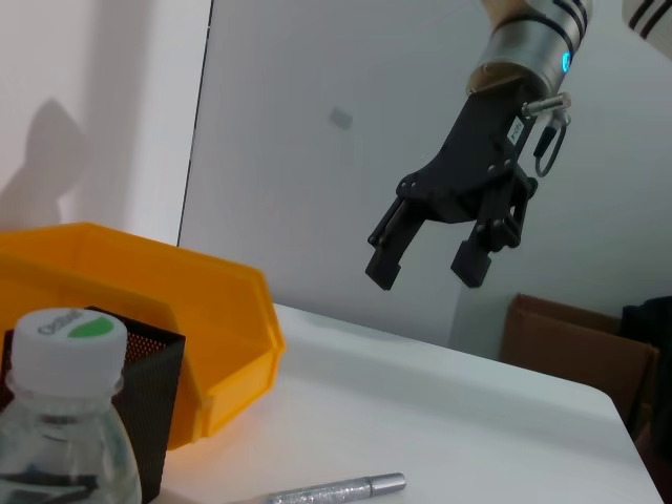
camera distance difference the holder located at <148, 394> vs the bottle cap located at <66, 340> (mm)	182
farther one between the point at <38, 462> and the glue located at <336, 489>	glue located at <336, 489>
the point at <405, 467> vs the point at <653, 128> nearer camera	point at <405, 467>
the point at <568, 321> depth estimate (mm)	2500
estimated depth of the point at <597, 47> (mm)	2313
sensor-to-point at <190, 461> distance (mm)	457
sensor-to-point at <649, 158> distance (mm)	2372
